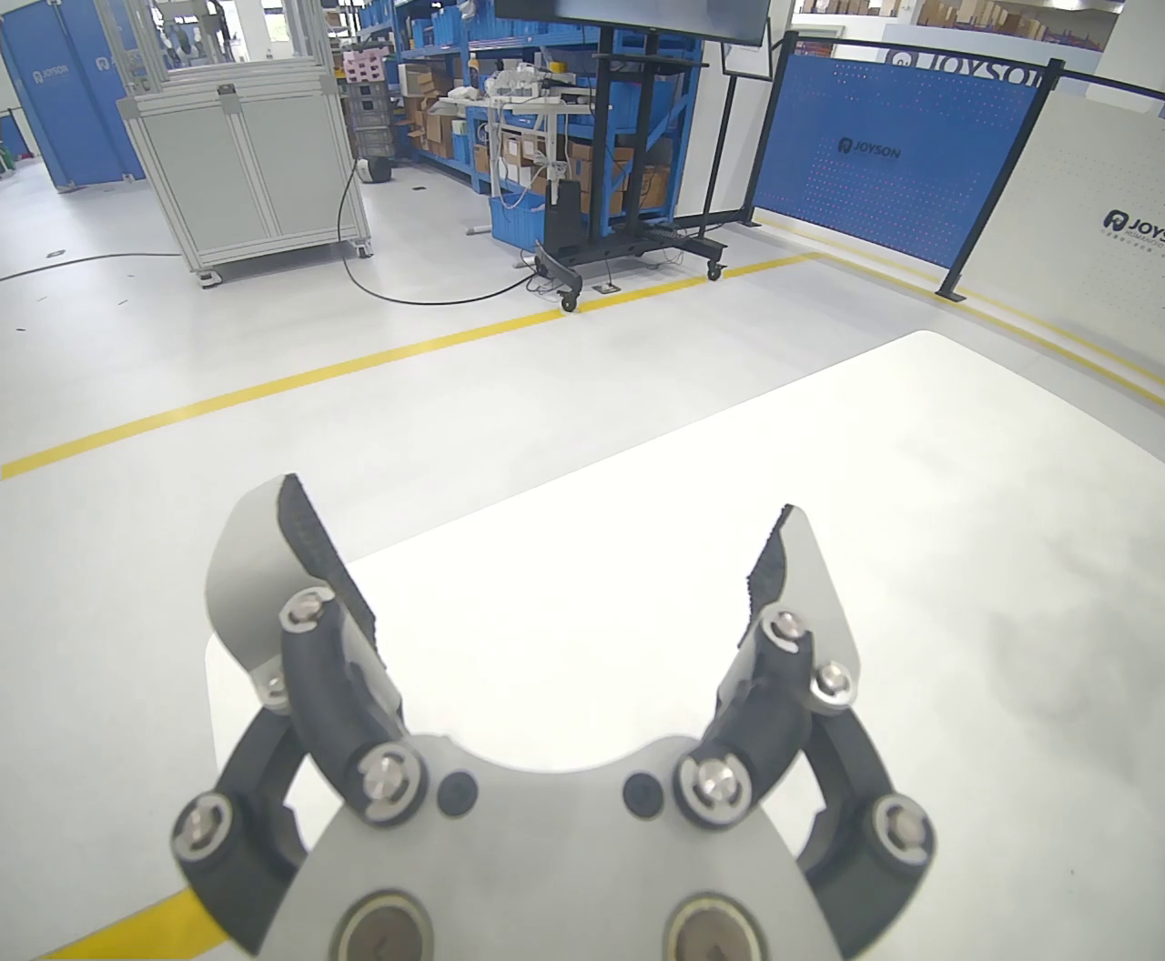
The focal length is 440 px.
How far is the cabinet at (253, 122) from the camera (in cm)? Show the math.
Actual span ≈ 96.7 cm
Edges: (133, 148), (340, 104)
Span in the image = sqrt((340 - 133)^2 + (148 - 104)^2) = 212 px
Depth = focal length * actual span / span in the image = 440 * 96.7 / 212 = 200.7 cm
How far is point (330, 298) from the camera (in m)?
2.15
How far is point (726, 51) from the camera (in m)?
2.09
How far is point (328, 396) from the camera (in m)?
1.55
